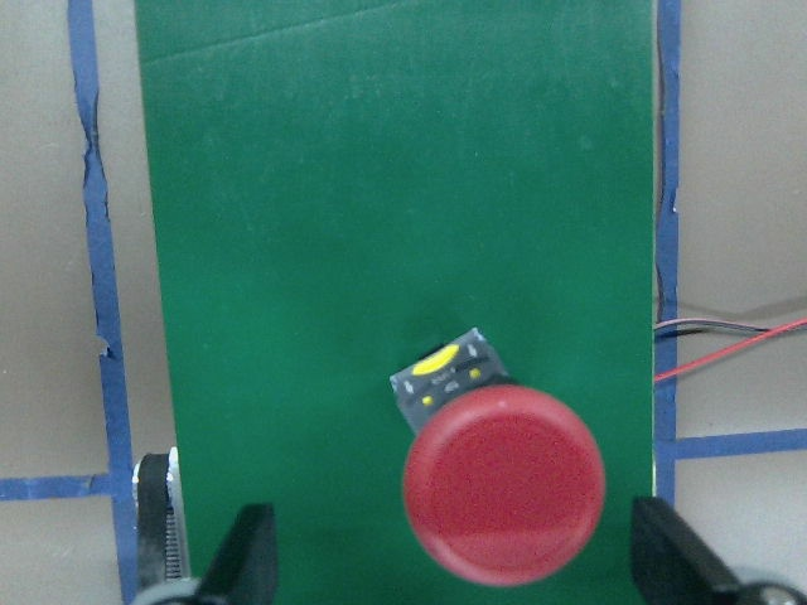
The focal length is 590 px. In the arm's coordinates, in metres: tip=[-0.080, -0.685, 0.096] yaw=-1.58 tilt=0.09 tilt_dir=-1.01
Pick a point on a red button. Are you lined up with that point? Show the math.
Red button: at (506, 475)
Spot straight below the gripper: (449, 513)
Offset right in the picture: about 0.013 m
Offset up in the picture: about 0.014 m
Picture right, in the arm's axes = (cos(yaw), sin(yaw)) = (cos(-1.58), sin(-1.58)) = (-0.009, -1.000)
Picture up, in the arm's axes = (-sin(yaw), cos(yaw)) = (1.000, -0.009)
Move = offset right * picture right + offset up * picture up = 0.013 * (-0.009, -1.000) + 0.014 * (1.000, -0.009) = (0.014, -0.013) m
New position = tip + move = (-0.080, -0.685) + (0.014, -0.013) = (-0.066, -0.698) m
Distance to move = sqrt(0.014^2 + (-0.013)^2) = 0.019 m
Lined up (within 0.02 m)? 0.019 < 0.02, so yes
